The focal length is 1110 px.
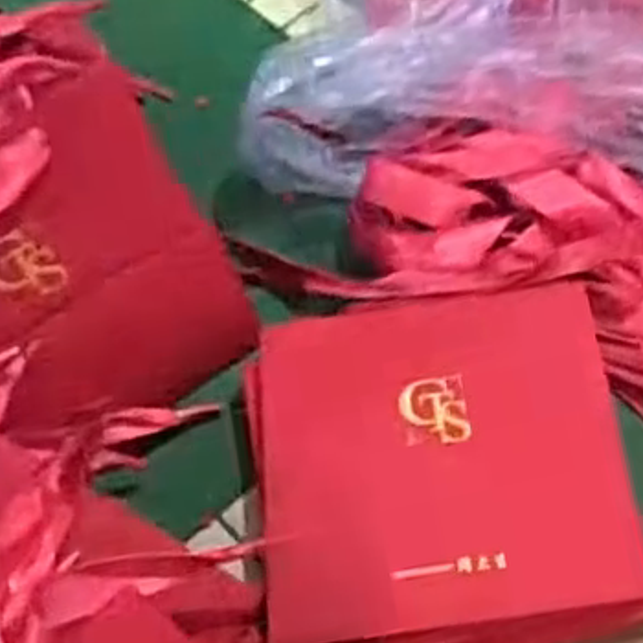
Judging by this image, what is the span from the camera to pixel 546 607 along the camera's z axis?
0.394 metres

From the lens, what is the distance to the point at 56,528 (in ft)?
1.253

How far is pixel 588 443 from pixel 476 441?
0.144 feet

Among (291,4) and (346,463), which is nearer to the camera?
(346,463)

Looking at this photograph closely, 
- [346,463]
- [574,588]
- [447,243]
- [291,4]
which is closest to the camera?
[574,588]

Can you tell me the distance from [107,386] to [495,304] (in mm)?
162

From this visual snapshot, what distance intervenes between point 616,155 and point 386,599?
213mm

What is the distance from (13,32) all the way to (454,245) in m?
0.208

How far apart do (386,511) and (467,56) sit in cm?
19.5

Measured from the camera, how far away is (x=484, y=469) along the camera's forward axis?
42.4 cm

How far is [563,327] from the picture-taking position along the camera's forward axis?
0.445 meters

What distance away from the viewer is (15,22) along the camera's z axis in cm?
49.4

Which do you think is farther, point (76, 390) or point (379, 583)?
point (76, 390)

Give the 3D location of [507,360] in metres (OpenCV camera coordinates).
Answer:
(0.076, 0.016, 0.444)

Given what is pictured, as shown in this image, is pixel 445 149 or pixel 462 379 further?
pixel 445 149

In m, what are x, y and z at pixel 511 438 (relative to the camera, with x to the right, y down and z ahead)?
(0.074, 0.046, 0.426)

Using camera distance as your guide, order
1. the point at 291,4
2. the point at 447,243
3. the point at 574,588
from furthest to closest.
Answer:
the point at 291,4 > the point at 447,243 > the point at 574,588

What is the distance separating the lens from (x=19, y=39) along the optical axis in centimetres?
49.0

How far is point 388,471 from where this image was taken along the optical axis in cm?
43.1

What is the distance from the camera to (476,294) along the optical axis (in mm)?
467

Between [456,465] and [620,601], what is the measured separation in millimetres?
81

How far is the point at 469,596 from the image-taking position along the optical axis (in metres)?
0.402

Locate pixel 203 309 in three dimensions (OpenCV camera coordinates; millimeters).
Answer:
(-49, -5, 473)
